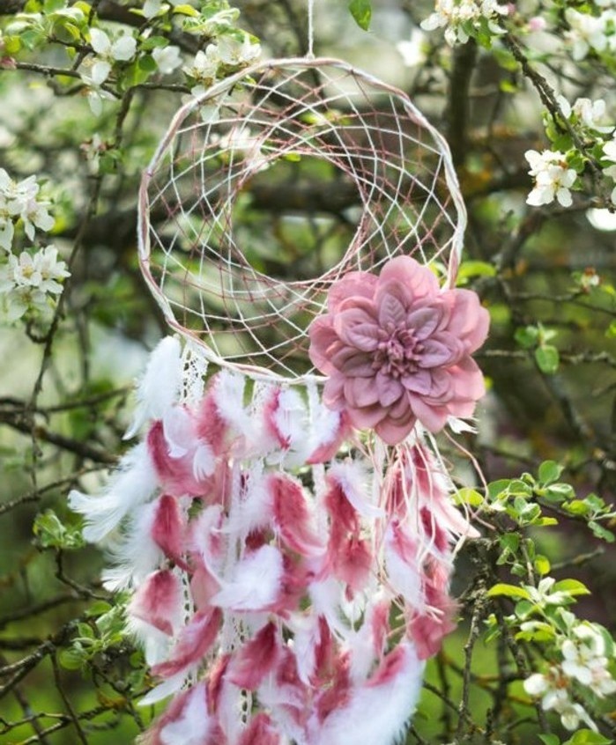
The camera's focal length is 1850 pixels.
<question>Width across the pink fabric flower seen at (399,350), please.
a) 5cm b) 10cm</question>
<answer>b</answer>
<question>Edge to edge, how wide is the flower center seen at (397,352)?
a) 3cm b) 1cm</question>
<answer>a</answer>
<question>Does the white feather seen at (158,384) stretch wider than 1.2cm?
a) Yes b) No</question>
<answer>a</answer>
